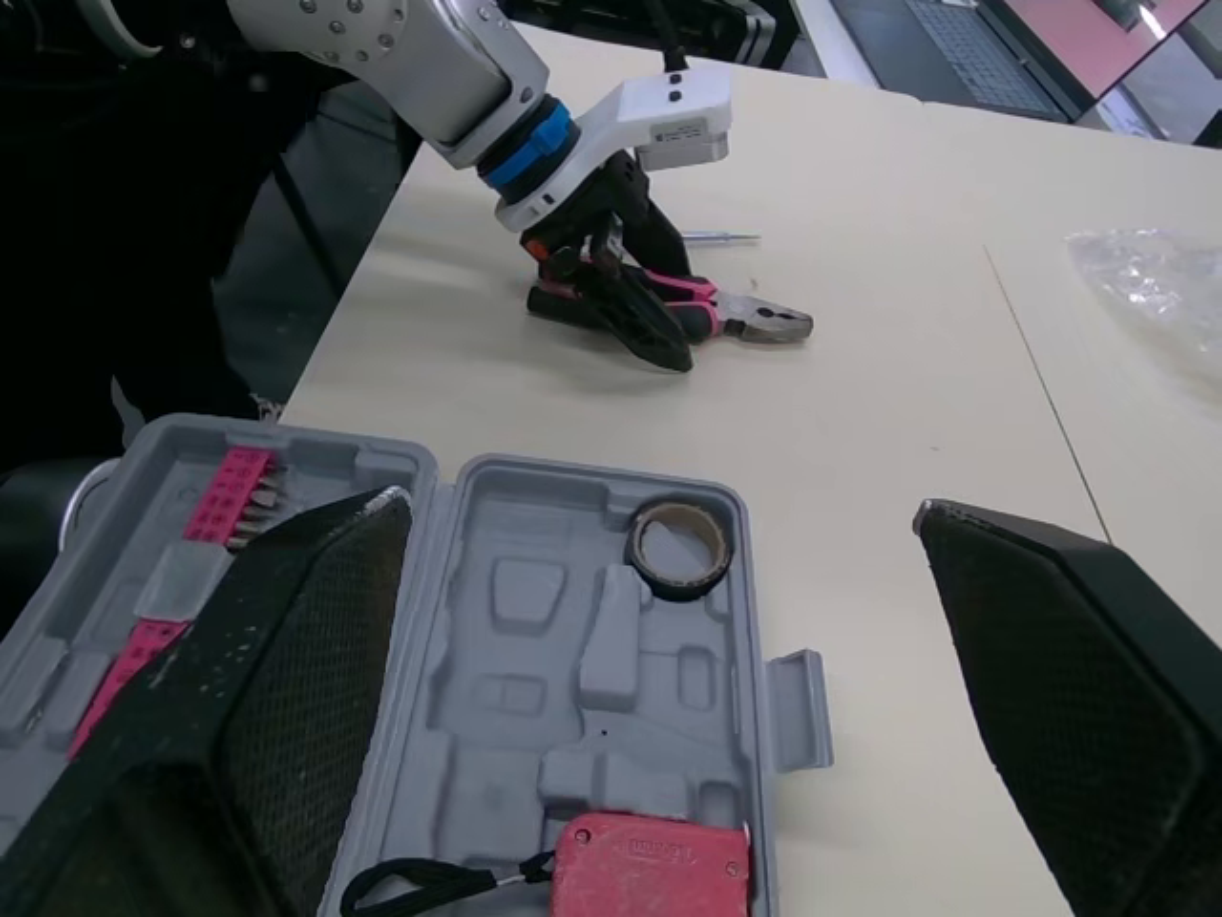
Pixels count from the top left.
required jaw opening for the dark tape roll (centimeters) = 4.3
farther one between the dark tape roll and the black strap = dark tape roll
